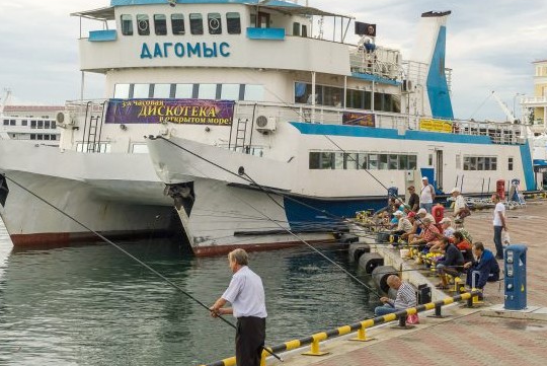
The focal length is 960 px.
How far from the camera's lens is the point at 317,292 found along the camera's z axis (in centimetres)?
2176

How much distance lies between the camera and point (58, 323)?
1813cm

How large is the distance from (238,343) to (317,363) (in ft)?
7.45

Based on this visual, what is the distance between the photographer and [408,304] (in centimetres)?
1512

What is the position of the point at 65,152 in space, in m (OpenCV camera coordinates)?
(-5.79, -0.85, 26.65)

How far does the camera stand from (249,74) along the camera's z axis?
28978mm

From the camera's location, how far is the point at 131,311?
64.0 feet

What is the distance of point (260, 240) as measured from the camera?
28.1m

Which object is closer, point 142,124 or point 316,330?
point 316,330

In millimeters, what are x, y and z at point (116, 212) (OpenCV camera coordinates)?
(-5028, 943, 30766)

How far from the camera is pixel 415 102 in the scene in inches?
1470

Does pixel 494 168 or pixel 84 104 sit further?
pixel 494 168

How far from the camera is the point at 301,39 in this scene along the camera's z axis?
28987mm

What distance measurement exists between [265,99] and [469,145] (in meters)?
12.3

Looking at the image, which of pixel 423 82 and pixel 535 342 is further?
pixel 423 82

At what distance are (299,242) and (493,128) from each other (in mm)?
15599

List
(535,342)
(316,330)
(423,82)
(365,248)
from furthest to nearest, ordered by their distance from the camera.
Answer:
1. (423,82)
2. (365,248)
3. (316,330)
4. (535,342)

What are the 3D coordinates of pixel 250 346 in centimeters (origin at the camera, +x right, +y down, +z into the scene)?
(-23, 165, 970)

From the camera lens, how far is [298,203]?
28507 mm

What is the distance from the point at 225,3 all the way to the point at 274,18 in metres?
2.04

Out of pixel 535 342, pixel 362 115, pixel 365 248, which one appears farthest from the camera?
pixel 362 115

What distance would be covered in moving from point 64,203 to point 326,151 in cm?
800

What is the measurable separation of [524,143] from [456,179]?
7.40 m
